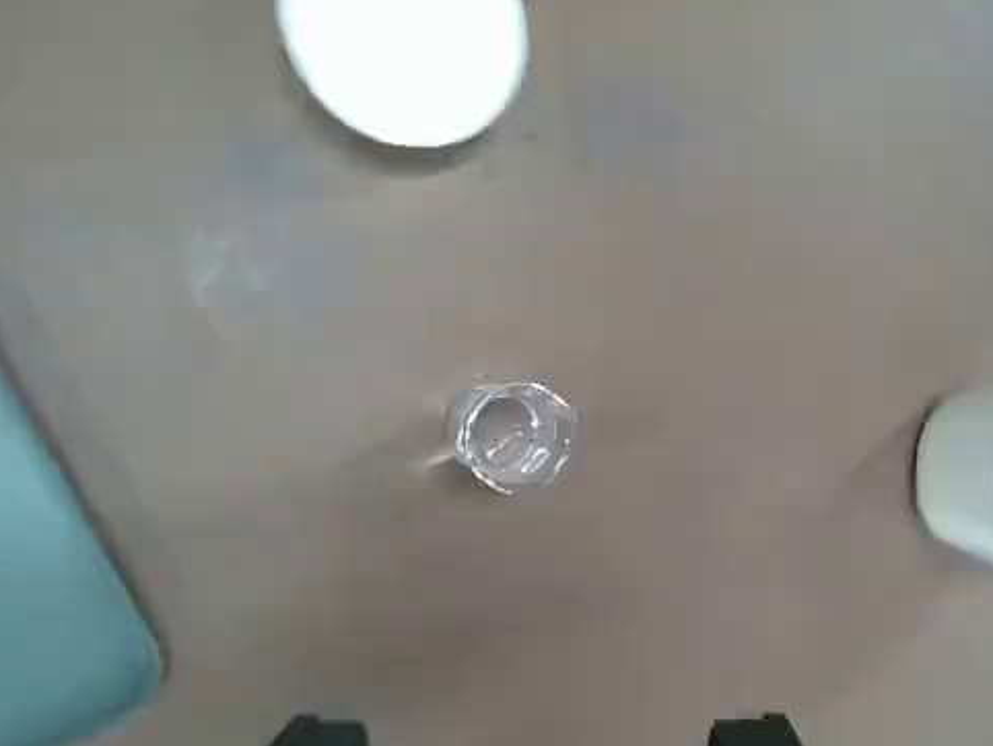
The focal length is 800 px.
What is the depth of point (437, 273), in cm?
46.5
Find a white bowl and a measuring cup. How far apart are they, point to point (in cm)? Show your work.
White bowl: at (406, 54), depth ≈ 42.0 cm
Measuring cup: at (511, 433), depth ≈ 49.7 cm
Difference across the image ≈ 20.3 cm
Depth difference = 49.7 − 42.0 = 7.7 cm
Distance = √(difference across the image² + depth difference²) = √(20.3² + 7.7²) = 21.7 cm
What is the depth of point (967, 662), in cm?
67.4
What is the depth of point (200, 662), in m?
0.448
